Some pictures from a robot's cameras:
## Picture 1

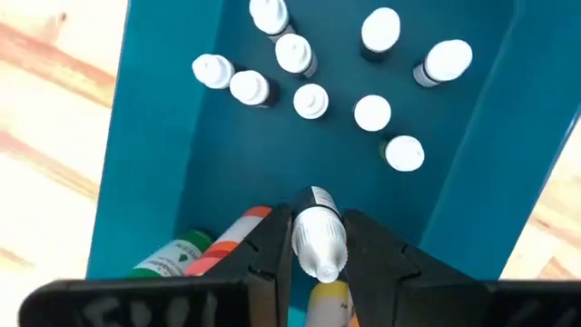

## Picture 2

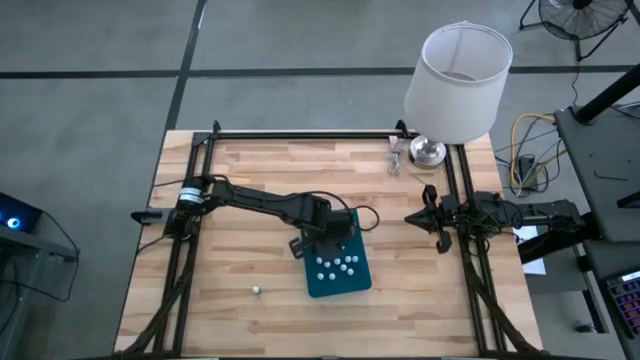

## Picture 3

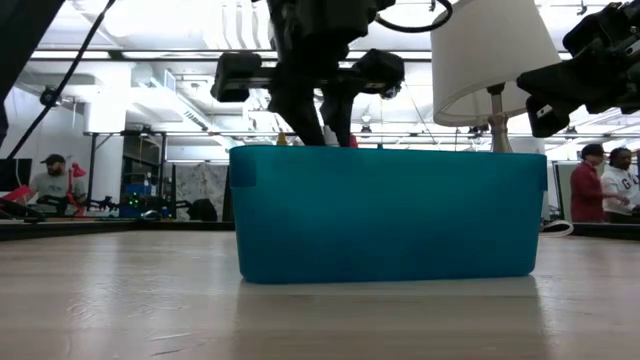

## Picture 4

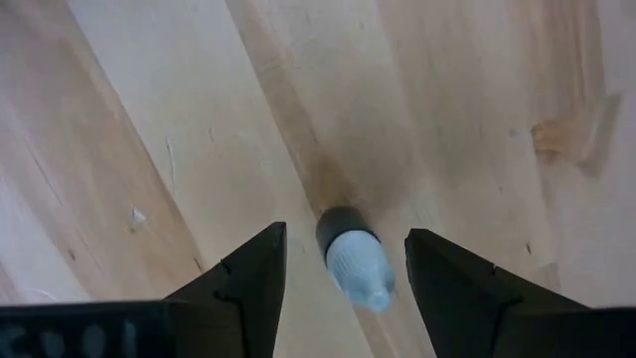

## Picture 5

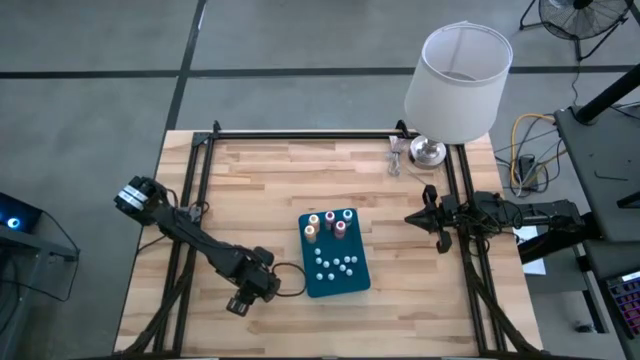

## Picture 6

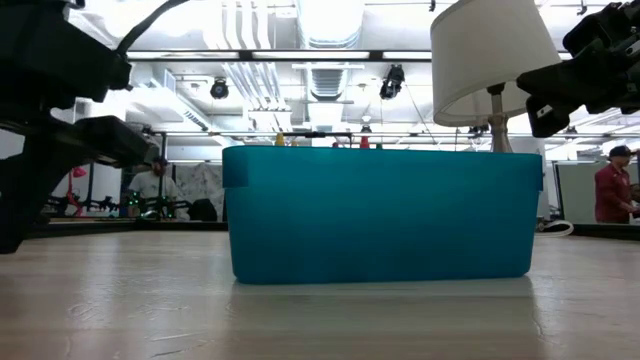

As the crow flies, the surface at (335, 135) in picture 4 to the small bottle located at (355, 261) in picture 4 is 1.9 inches.
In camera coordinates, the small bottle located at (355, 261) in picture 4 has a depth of 3.3 inches.
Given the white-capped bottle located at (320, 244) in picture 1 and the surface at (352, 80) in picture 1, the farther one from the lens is the surface at (352, 80) in picture 1.
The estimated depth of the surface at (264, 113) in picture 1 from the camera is 7.5 inches.
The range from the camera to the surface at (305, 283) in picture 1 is 8.1 inches.
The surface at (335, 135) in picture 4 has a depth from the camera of 4.5 inches.
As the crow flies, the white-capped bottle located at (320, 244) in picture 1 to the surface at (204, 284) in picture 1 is 2.1 inches.
